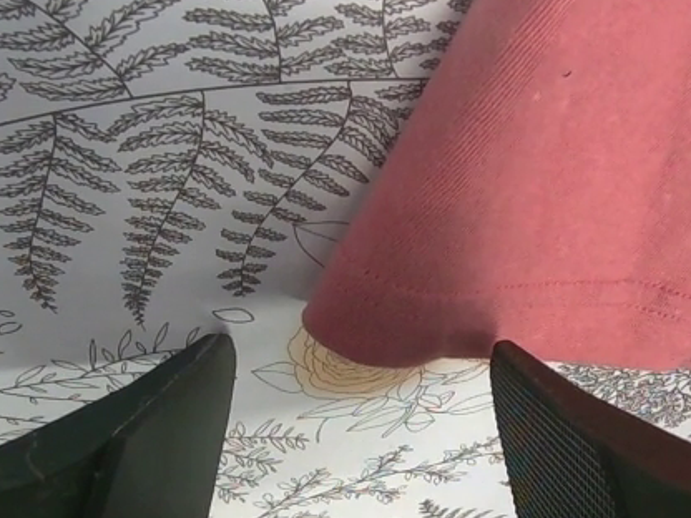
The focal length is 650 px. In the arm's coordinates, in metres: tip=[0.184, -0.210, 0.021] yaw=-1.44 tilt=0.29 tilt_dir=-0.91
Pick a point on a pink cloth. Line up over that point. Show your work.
Pink cloth: pixel (646, 171)
Going straight down, the gripper lands at: (347, 324)
Gap right in the image ≈ 0.063 m
Gap up in the image ≈ 0.038 m
Image right, in the arm's axes = (cos(yaw), sin(yaw)) = (cos(-1.44), sin(-1.44)) = (0.130, -0.991)
Image up, in the arm's axes = (-sin(yaw), cos(yaw)) = (0.991, 0.130)
Move = gap right × image right + gap up × image up = 0.063 × (0.130, -0.991) + 0.038 × (0.991, 0.130) = (0.046, -0.057) m
Target = tip + move = (0.184, -0.210) + (0.046, -0.057) = (0.230, -0.267) m
Distance to move = √(0.046² + (-0.057)²) = 0.073 m
Lined up before moving (within 0.02 m)? 0.073 ≥ 0.02, so no
